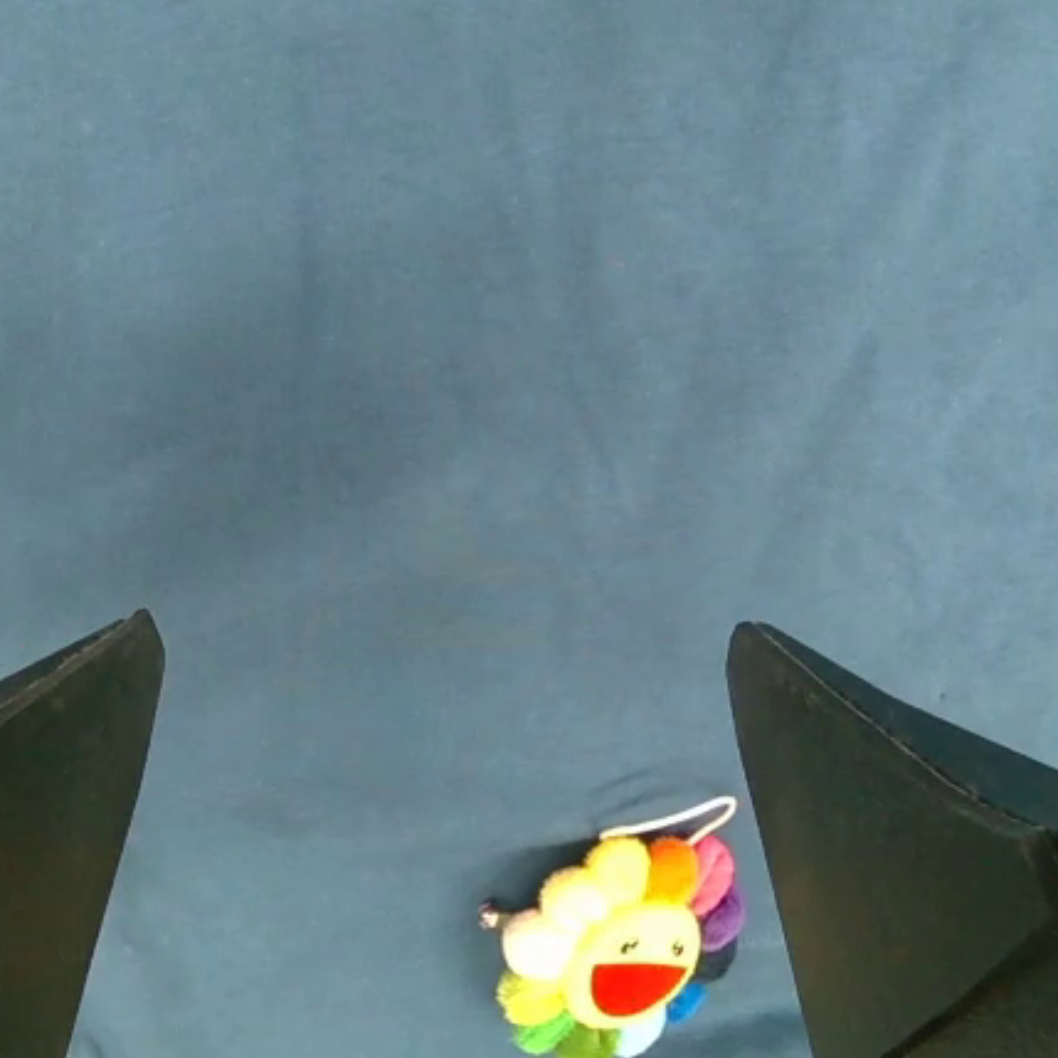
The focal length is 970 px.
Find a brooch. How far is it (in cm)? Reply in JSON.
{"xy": [622, 943], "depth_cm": 24.0}
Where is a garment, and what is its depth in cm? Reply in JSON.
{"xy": [464, 314], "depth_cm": 20.0}
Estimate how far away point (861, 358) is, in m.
0.22
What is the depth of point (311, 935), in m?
0.25
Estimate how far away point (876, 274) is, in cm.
21.0
